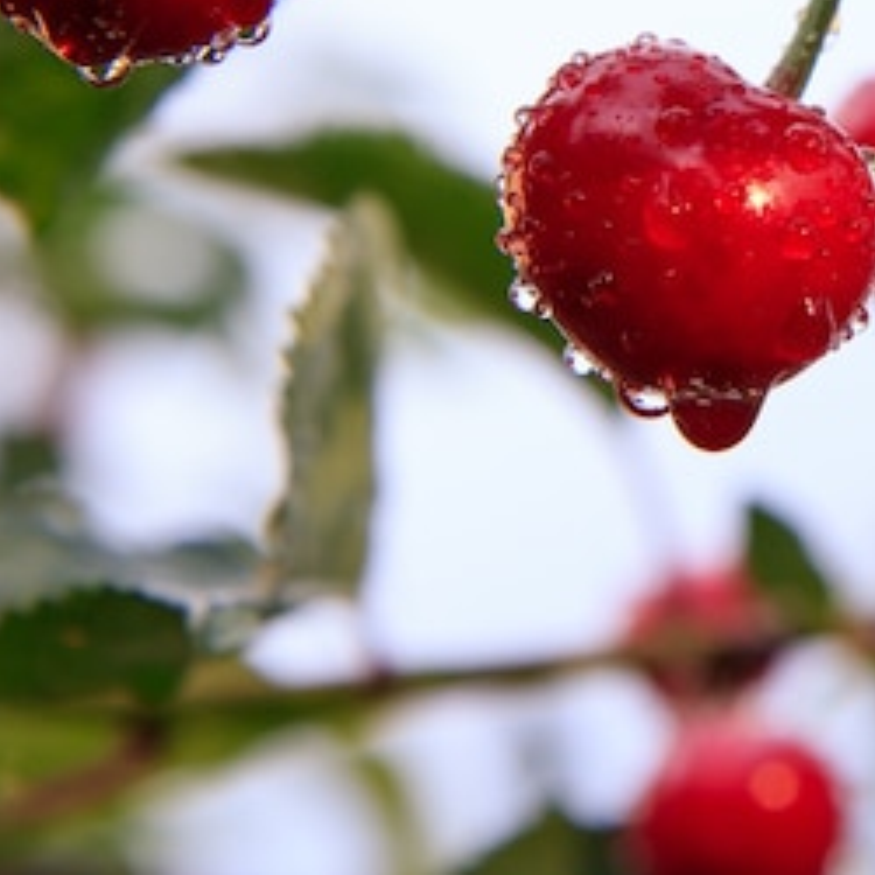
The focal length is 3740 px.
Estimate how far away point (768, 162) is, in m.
0.200
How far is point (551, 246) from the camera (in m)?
0.200
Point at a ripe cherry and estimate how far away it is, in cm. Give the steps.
Location: (687, 232)
Edge pixels: (547, 89), (817, 358)
Size in the image = √((817 − 547)² + (358 − 89)²) = 381 px
Physical size ≈ 2.0 cm
Depth = focal length × physical size / size in the image = 3740 × 2.0 / 381 = 19.6 cm
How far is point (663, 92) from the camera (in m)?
0.204
